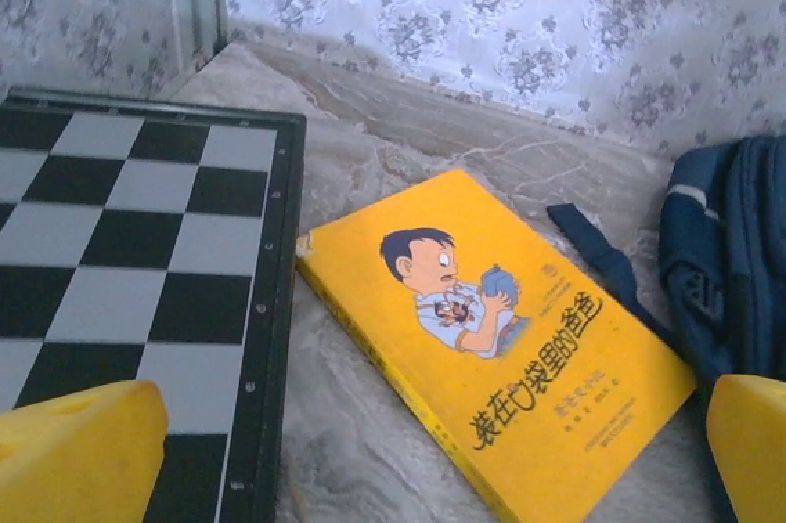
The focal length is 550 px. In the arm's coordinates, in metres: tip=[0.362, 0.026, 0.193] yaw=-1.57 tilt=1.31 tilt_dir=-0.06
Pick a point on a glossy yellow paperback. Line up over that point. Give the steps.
Glossy yellow paperback: pixel (496, 345)
Where the gripper would land: below the picture
Offset right in the picture ~ 0.070 m
Offset up in the picture ~ 0.130 m
Picture right, in the arm's axes = (cos(yaw), sin(yaw)) = (cos(-1.57), sin(-1.57)) = (0.001, -1.000)
Picture up, in the arm's axes = (-sin(yaw), cos(yaw)) = (1.000, 0.001)
Move = offset right * picture right + offset up * picture up = 0.070 * (0.001, -1.000) + 0.130 * (1.000, 0.001) = (0.130, -0.070) m
Goal = tip + move = (0.362, 0.026) + (0.130, -0.070) = (0.492, -0.044) m
Length of the move = sqrt(0.130**2 + (-0.070)**2) = 0.148 m
Lined up to begin with (within 0.02 m)? 0.148 >= 0.02, so no
